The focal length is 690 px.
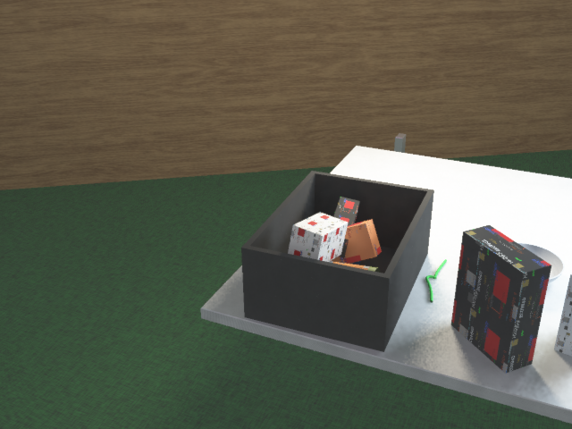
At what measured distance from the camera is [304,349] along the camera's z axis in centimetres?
276.8

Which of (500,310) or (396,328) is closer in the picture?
(500,310)

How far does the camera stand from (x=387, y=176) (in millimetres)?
2058

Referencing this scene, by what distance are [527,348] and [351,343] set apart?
0.33m

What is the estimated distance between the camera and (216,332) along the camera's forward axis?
2874 millimetres

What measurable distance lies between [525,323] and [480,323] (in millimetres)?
98

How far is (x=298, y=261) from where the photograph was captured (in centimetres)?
131.9

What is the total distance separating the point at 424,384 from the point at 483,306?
1377mm

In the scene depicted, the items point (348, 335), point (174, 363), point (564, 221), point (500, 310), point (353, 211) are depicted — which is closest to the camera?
point (500, 310)

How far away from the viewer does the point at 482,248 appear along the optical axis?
126.6 cm

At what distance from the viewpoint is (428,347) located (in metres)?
1.35

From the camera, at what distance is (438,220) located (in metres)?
1.81

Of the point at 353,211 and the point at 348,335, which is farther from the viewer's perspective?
the point at 353,211

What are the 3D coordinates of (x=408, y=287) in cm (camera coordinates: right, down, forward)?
(26.4, 15.7, 148.2)

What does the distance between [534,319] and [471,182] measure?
0.82m

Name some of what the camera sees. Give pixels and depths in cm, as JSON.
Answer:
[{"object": "box", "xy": [318, 238], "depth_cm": 133.0}]

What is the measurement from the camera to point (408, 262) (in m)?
1.43

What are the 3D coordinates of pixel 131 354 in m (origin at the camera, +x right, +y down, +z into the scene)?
(-0.621, 0.563, 2.747)
